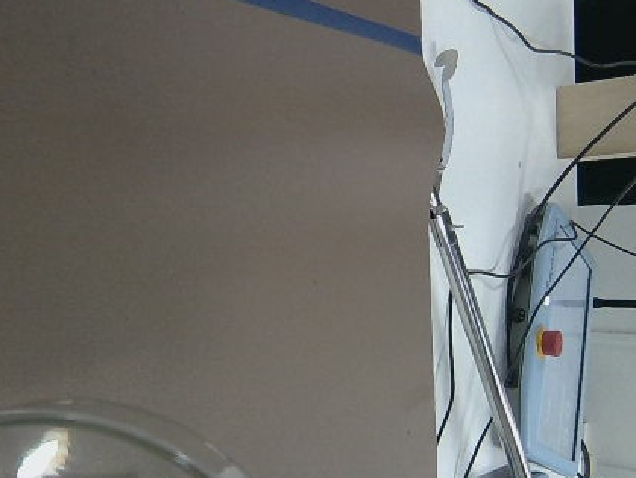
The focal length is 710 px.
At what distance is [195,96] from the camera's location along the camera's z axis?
10.27 inches

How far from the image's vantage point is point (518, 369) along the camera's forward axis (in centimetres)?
76.2

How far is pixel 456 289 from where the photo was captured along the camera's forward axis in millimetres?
636

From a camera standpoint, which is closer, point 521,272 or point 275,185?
point 275,185

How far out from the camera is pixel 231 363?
27.4 centimetres

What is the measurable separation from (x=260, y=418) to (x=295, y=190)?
0.326ft

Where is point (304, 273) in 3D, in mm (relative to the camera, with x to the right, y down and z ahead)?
(-6, 16, 316)

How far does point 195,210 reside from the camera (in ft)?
0.851

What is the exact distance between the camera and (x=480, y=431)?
717mm

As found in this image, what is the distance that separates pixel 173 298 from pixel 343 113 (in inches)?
5.52

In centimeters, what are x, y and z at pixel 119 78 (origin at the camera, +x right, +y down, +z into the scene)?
(-6.5, -5.3, 23.2)

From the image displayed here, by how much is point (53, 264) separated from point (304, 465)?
0.159 meters

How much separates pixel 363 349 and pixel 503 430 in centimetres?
37.8

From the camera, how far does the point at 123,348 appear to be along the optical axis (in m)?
0.230

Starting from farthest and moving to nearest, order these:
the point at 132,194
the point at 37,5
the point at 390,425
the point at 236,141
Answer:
the point at 390,425 > the point at 236,141 > the point at 132,194 > the point at 37,5

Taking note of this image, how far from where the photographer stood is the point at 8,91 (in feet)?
0.649

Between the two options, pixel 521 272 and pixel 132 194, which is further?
pixel 521 272

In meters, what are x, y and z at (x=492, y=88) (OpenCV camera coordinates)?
(0.180, -0.155, 0.762)

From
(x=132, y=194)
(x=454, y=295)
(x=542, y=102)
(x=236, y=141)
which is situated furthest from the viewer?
(x=542, y=102)

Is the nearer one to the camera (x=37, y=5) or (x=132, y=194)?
(x=37, y=5)

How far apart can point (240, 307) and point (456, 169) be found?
446 millimetres

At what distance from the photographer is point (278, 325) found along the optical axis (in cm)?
29.9

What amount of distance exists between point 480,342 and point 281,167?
403 mm
